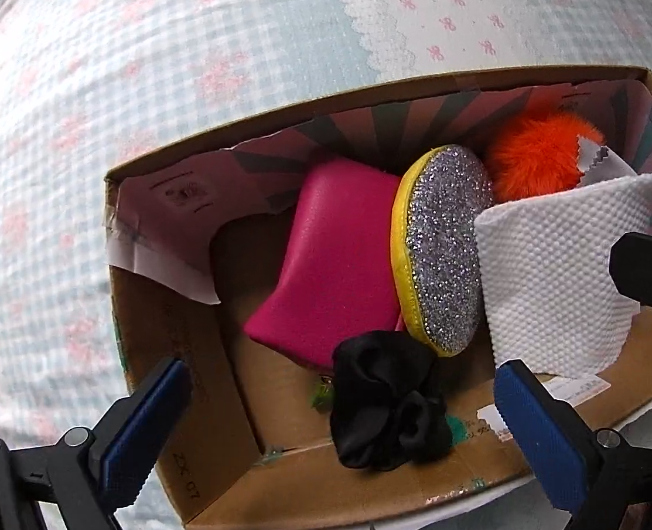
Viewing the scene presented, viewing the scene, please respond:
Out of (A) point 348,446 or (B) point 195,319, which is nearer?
(A) point 348,446

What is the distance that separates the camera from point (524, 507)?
17.5cm

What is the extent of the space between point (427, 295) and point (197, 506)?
0.139 metres

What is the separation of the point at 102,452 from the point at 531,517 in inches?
9.96

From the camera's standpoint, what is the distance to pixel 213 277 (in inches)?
8.70

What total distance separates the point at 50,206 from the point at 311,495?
309mm

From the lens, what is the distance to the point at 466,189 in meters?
0.148

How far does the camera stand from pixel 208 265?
0.703 ft

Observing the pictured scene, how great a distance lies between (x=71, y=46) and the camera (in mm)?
281

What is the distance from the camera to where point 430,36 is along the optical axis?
240 mm

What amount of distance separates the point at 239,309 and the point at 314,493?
0.120 metres

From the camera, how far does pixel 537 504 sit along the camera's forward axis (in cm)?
17.3

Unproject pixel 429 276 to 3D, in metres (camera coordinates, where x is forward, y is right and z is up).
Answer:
(0.137, 0.040, -0.004)

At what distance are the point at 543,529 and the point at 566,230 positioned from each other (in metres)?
0.209

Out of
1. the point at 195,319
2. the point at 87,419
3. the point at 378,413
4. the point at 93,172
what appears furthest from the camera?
the point at 93,172

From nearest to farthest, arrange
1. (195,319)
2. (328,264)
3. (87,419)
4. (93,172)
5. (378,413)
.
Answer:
(378,413), (328,264), (195,319), (87,419), (93,172)

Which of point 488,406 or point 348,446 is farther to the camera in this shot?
point 488,406

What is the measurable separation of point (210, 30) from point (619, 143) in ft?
1.098

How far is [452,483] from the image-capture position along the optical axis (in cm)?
11.3

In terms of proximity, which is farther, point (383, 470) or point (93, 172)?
point (93, 172)

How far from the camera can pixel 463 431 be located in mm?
147

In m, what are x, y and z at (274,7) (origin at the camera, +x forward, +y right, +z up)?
(0.257, -0.048, 0.225)

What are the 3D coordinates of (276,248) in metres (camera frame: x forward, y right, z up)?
(0.221, -0.030, 0.010)
